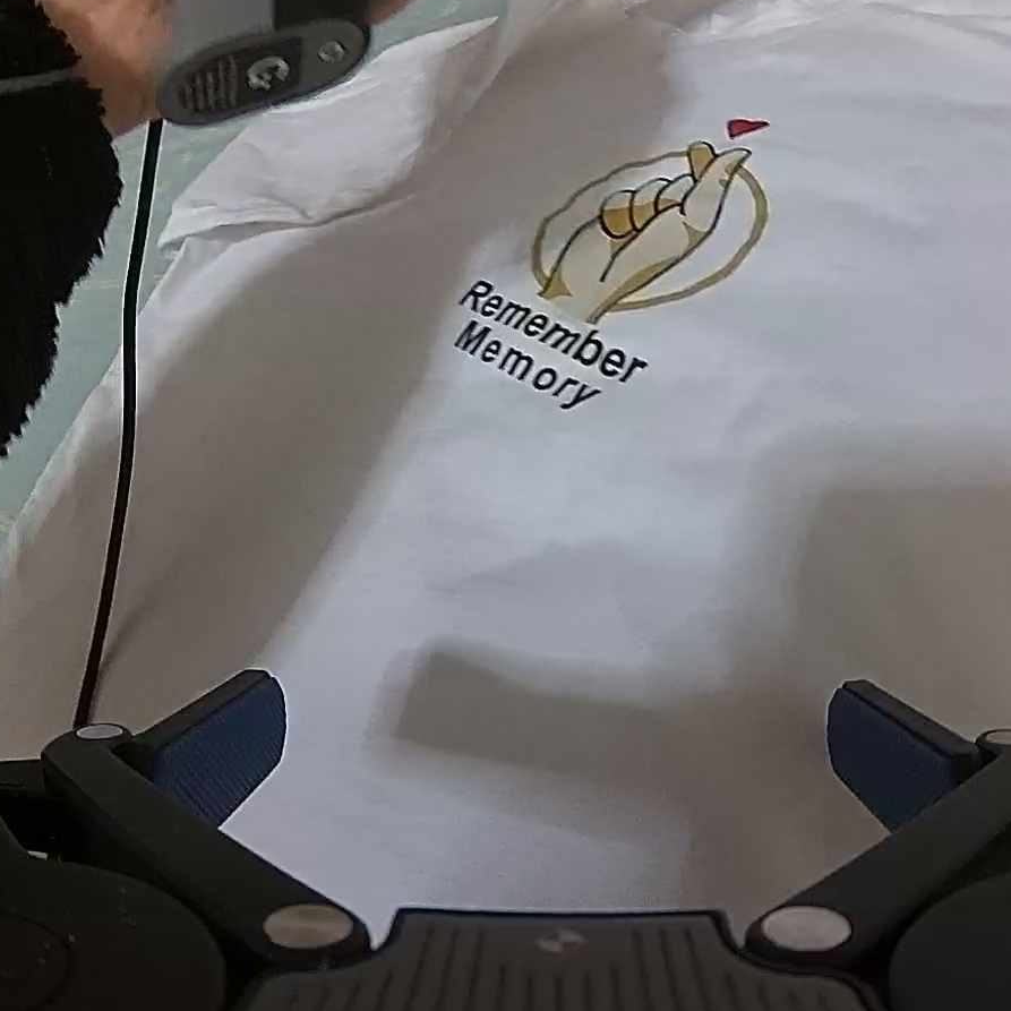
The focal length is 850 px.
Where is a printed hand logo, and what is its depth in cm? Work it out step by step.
Location: (660, 229)
Edge pixels: (533, 272), (763, 194)
Size in the image = √((763 − 533)² + (272 − 194)²) = 243 px
True size ≈ 7.7 cm
Distance = focal length × true size / size in the image = 850 × 7.7 / 243 = 26.9 cm
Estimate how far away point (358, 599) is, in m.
0.219
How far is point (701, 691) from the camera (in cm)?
17.4
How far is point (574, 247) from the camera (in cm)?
26.4
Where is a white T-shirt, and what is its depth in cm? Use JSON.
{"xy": [906, 320], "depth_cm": 20.6}
